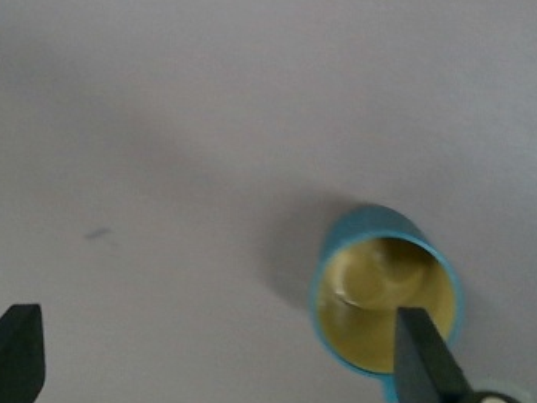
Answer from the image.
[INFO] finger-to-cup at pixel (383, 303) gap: 0.283 m
